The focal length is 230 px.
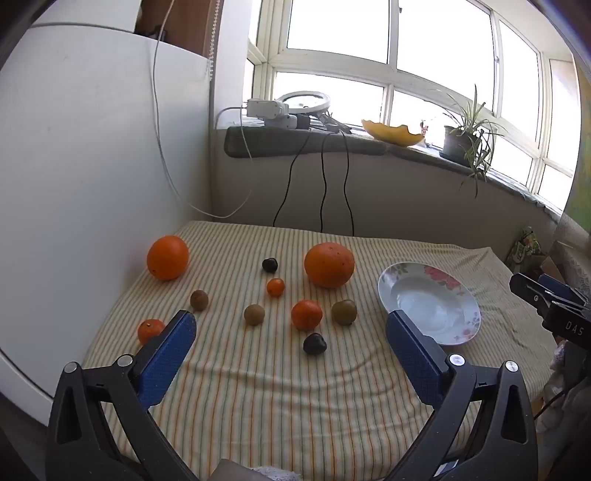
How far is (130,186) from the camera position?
27.6cm

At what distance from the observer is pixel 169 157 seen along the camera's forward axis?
0.371m

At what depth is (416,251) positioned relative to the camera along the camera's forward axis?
44.0cm

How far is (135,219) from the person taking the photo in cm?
30.3

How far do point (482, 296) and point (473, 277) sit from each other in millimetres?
63

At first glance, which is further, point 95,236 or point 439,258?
point 439,258

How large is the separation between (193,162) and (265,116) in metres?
0.220

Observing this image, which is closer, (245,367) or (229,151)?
(245,367)

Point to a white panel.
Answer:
(92, 167)

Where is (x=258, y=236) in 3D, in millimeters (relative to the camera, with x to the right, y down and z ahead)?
(-64, -19, 444)

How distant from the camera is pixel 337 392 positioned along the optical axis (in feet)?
0.643

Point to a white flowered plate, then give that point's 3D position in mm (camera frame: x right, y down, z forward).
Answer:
(458, 318), at (252, 110, 263)

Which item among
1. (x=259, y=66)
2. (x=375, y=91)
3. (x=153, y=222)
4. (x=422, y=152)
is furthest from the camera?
(x=375, y=91)

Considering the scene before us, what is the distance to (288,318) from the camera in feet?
0.926

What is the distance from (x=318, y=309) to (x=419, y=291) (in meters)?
0.187

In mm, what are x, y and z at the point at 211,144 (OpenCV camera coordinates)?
(-212, -270, 540)

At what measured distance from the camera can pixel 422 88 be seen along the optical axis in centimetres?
93.8

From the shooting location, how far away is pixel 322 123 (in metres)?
0.673

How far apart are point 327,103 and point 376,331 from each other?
0.855m
